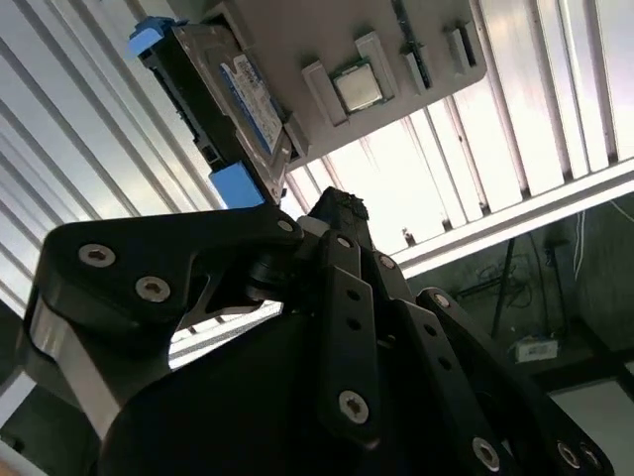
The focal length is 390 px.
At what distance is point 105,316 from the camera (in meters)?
0.07

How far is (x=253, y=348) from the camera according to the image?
0.247ft

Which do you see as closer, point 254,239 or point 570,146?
point 254,239

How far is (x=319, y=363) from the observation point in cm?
7.0

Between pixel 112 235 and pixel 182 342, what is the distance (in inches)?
17.43

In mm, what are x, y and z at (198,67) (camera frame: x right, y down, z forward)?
(-57, -82, 191)

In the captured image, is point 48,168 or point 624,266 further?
point 624,266

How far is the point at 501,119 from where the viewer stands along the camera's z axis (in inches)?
13.74

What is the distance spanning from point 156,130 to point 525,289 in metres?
1.45

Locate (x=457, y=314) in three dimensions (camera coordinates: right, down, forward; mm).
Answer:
(41, 23, 114)

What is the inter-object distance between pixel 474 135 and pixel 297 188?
170 mm

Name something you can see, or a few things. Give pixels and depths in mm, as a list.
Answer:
- disk (213, 74): 204 mm

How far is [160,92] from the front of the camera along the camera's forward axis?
1.125 ft

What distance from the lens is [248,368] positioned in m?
0.07

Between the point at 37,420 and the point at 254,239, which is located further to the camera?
the point at 37,420

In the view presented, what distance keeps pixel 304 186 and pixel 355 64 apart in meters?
0.12

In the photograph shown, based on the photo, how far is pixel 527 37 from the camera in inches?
12.44

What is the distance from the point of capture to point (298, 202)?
393mm
